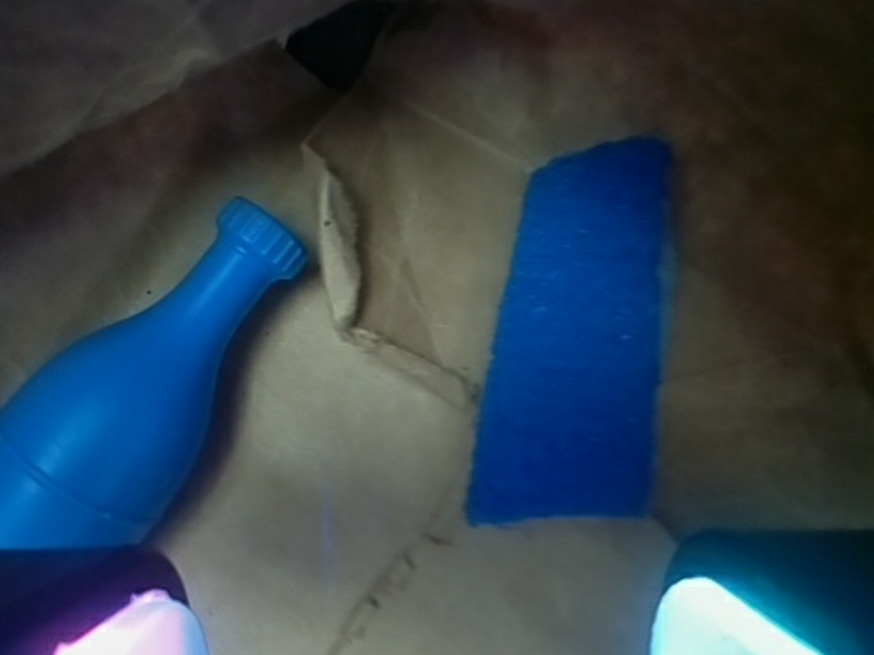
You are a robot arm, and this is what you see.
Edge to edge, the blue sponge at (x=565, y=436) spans 3 cm.
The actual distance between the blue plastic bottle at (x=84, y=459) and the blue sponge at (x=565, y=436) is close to 8 cm.
